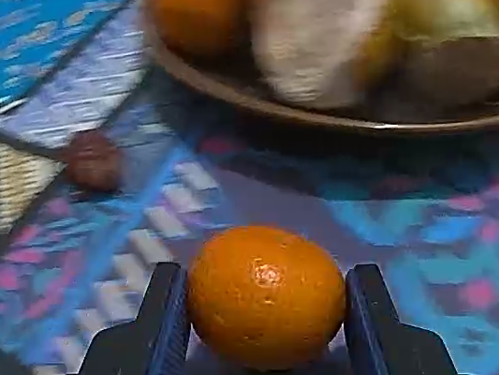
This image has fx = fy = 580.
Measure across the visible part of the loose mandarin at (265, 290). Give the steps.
Actual size ≈ 2.9 cm
Edge pixels: (265, 225), (265, 371)
Apparent size = 371 - 225 = 146 px
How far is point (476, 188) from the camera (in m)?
0.17
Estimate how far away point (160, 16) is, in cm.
19.7
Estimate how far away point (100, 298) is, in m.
0.15
